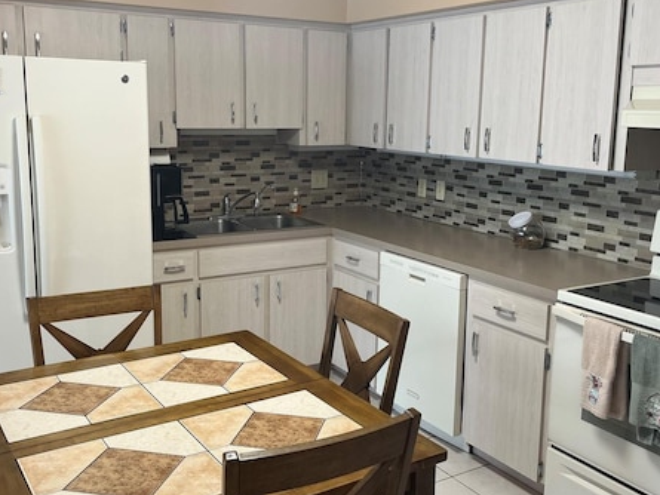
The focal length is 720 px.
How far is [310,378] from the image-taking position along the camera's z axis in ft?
6.72

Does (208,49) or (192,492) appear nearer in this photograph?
(192,492)

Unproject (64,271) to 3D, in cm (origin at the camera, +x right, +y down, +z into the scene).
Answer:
(-110, 10, 299)

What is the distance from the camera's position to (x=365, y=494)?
4.59ft

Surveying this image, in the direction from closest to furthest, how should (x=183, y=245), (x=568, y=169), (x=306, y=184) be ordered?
(x=568, y=169)
(x=183, y=245)
(x=306, y=184)

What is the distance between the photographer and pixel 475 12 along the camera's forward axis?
3.35 m

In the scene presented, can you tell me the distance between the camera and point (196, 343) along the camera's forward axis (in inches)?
92.2

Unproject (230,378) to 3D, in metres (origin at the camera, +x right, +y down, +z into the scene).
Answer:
(-0.28, 0.37, 2.04)

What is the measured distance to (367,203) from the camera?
4.69 m

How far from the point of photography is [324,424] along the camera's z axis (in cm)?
175

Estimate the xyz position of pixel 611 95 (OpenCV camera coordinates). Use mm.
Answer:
(1076, -581, 2727)

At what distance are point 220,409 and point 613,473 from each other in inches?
56.6

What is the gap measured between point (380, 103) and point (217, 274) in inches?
51.7

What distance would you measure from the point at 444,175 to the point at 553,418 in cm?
173

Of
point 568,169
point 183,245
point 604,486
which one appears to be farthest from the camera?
point 183,245

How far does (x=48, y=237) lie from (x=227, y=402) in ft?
4.76

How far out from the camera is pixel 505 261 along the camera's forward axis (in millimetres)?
3099

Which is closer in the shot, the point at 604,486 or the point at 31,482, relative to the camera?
the point at 31,482

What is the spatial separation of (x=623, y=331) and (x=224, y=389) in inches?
50.6

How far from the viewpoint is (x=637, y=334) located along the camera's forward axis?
2267 mm

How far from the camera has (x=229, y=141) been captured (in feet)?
13.8

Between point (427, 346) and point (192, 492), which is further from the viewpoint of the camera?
point (427, 346)

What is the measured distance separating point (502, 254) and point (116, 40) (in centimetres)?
214
